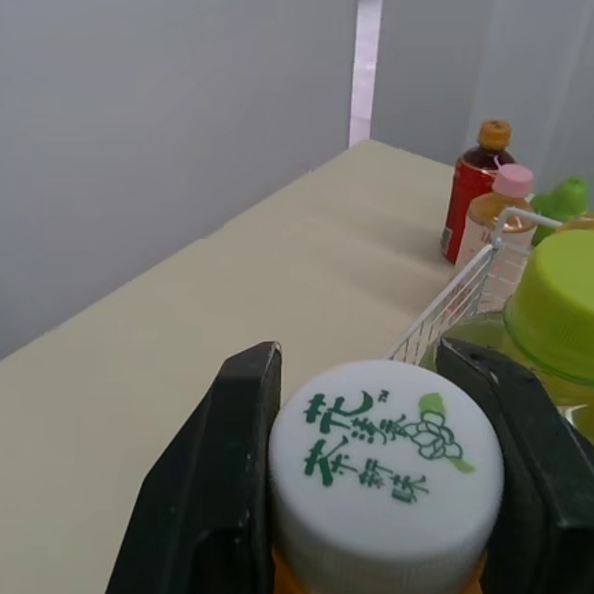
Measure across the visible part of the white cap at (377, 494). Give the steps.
True span ≈ 2.8 cm
Edge pixels: (273, 494), (500, 494)
Apparent span = 500 - 273 = 227 px
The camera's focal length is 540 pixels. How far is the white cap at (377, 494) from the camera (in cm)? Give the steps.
Distance from the camera = focal length × true span / apparent span = 540 × 2.8 / 227 = 6.7 cm
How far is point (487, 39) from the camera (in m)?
0.791
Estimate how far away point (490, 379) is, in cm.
7.9
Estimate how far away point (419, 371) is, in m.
0.080
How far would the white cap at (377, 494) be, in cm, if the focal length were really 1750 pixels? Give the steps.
Distance from the camera = focal length × true span / apparent span = 1750 × 2.8 / 227 = 21.6 cm
